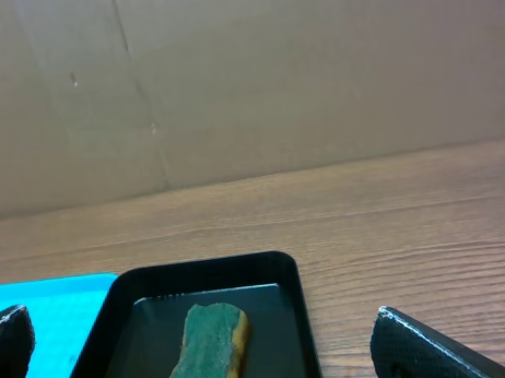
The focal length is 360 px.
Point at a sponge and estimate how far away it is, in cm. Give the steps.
Pixel: (216, 323)
Endpoints: (183, 346), (242, 356)
Span in the image = √((242 − 183)² + (356 − 346)²) = 60 px
Real span ≈ 4.8 cm
Depth = focal length × real span / span in the image = 360 × 4.8 / 60 = 28.8 cm
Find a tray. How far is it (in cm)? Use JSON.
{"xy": [129, 356], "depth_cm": 32.3}
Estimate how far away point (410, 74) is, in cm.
53.0
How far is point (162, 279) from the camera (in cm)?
37.5
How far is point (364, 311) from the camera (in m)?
0.32
